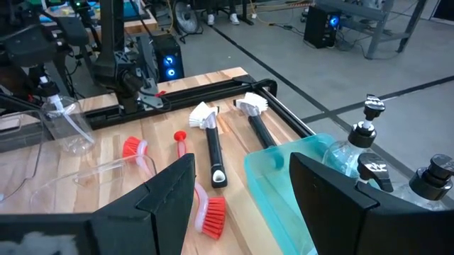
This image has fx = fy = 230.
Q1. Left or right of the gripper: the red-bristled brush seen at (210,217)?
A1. Left

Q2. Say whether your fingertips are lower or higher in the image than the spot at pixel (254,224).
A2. Higher

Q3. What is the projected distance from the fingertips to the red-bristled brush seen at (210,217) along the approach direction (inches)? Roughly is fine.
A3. Around 8 inches

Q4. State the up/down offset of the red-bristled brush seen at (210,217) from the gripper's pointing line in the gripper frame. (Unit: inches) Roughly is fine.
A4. Down 8 inches

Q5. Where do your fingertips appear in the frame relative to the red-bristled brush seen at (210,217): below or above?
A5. Above

